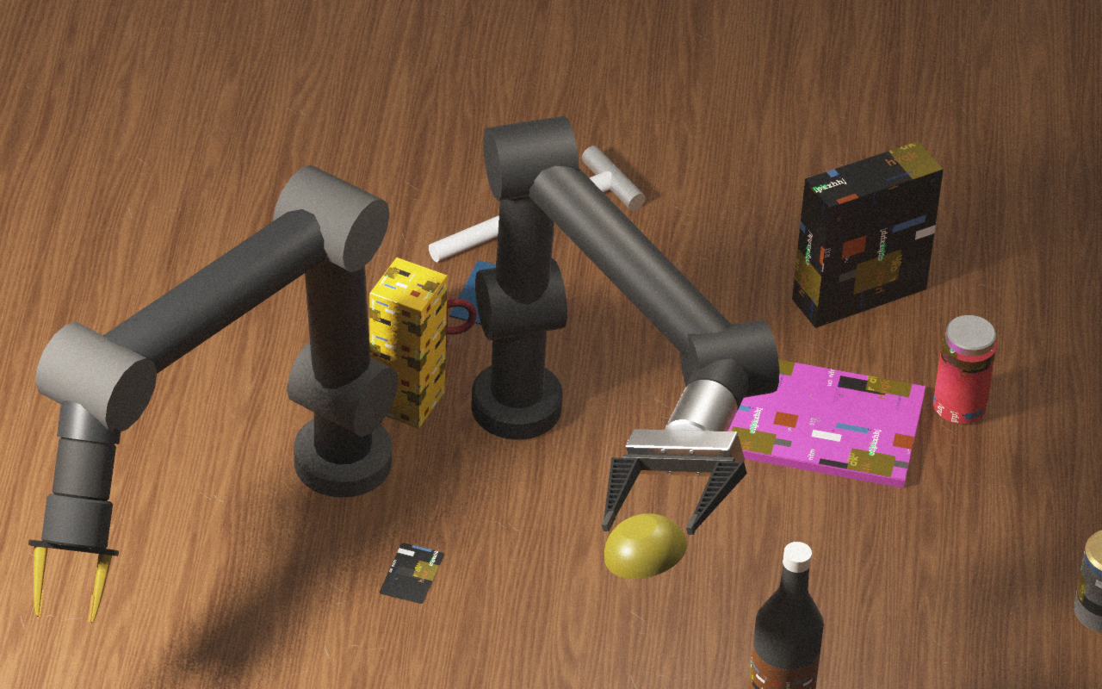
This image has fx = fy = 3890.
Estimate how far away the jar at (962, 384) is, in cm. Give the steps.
Physical span: about 14.1 cm
Edge pixels: (957, 423), (973, 315)
Span in the image = sqrt((973 - 957)^2 + (423 - 315)^2) = 109 px
Distance = focal length * physical span / span in the image = 3890 * 14.1 / 109 = 503.2 cm
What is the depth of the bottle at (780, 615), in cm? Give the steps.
Physical span: about 7.2 cm
Edge pixels: (757, 613), (822, 620)
Span in the image = sqrt((822 - 757)^2 + (620 - 613)^2) = 65 px
Distance = focal length * physical span / span in the image = 3890 * 7.2 / 65 = 430.9 cm
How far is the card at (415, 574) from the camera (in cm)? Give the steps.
Physical span: about 5.3 cm
Edge pixels: (392, 564), (431, 582)
Span in the image = sqrt((431 - 392)^2 + (582 - 564)^2) = 43 px
Distance = focal length * physical span / span in the image = 3890 * 5.3 / 43 = 479.5 cm
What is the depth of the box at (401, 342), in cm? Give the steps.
Physical span: about 9.6 cm
Edge pixels: (369, 342), (445, 344)
Span in the image = sqrt((445 - 369)^2 + (344 - 342)^2) = 76 px
Distance = focal length * physical span / span in the image = 3890 * 9.6 / 76 = 491.4 cm
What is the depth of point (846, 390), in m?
4.839
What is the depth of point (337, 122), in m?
5.189
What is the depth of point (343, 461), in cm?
468.4
